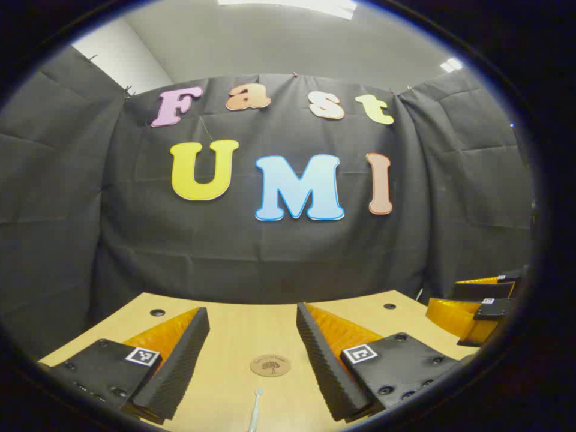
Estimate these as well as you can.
Query: Looking at this photo, what's the depth of the spot at <209, 360>, in centimeters?
Result: About 34.1 cm
Query: Tell me the distance from the camera to the coaster near <270, 366>. I need it in centimeters.
Result: About 35.7 cm
Query: Please compare the spot at <312, 261> and the spot at <388, 331> and say which is nearer to the camera.
Result: The spot at <388, 331>
Query: need distance the coaster near <270, 366> to the spot at <209, 360>
I need it in centimeters.
Result: About 16.5 cm
Query: For the log: distance between the spot at <287, 332> and the spot at <354, 159>, in centimeters?
Result: About 93.0 cm
Query: What's the distance from my viewpoint to the spot at <287, 332>, in centimeters?
Result: About 54.4 cm
Query: Work out whether the spot at <406, 179> or the spot at <119, 267> is the more distant one.
Result: The spot at <406, 179>
Query: At what distance from the camera does the spot at <354, 159> appear, in centimeters?
Result: About 93.0 cm
